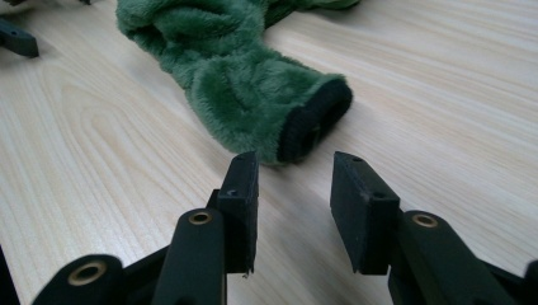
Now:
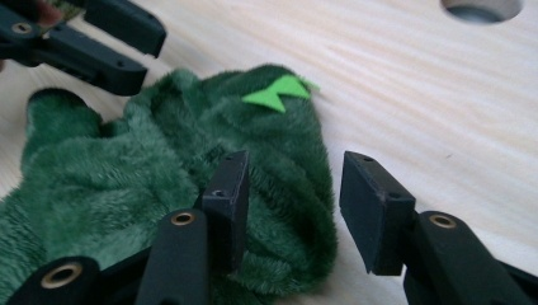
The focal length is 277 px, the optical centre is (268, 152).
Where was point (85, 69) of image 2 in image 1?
moved
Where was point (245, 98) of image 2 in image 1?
out of view
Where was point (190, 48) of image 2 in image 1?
out of view
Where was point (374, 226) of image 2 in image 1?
on the gripper
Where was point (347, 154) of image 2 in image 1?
on the gripper
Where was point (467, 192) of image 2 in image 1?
out of view
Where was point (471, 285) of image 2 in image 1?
on the gripper
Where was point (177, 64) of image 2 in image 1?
out of view
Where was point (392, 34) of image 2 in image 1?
out of view
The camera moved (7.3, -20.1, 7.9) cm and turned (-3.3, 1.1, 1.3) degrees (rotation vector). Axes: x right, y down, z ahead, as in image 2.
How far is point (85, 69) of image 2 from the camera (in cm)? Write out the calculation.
Match in image 1: it moved, so can't triangulate
Depth by eye ≈ 12.8 cm
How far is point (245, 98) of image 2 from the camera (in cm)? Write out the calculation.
Match in image 1: out of view, so can't triangulate
Depth by eye ≈ 13.4 cm
